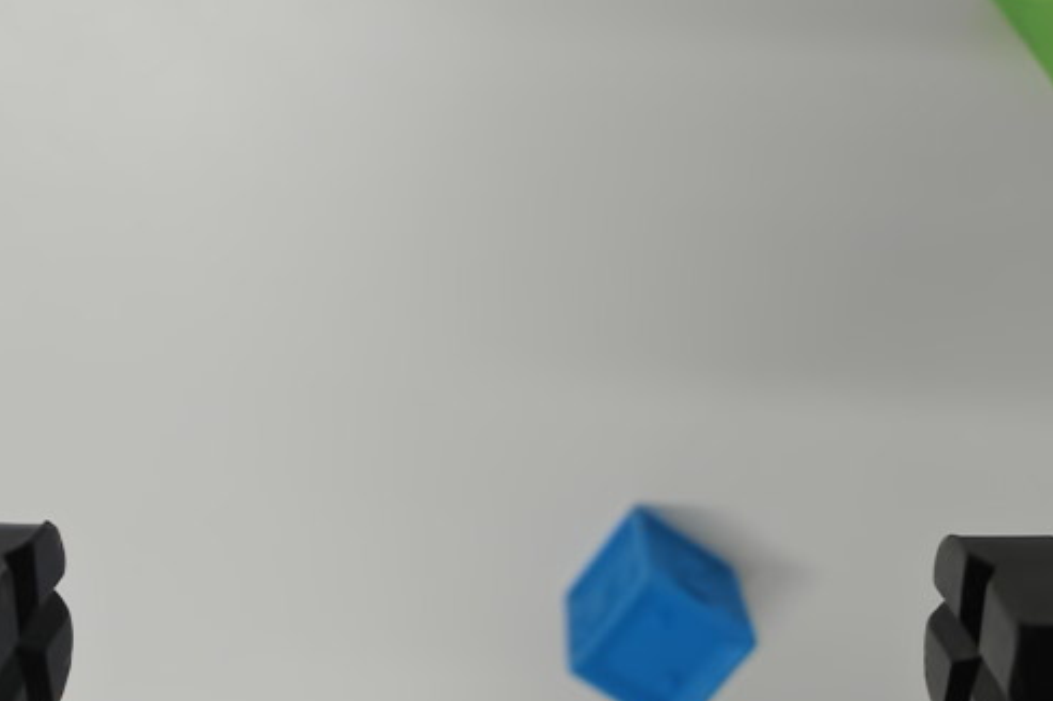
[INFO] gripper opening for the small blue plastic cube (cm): 6.9
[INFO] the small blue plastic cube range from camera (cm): 42.7
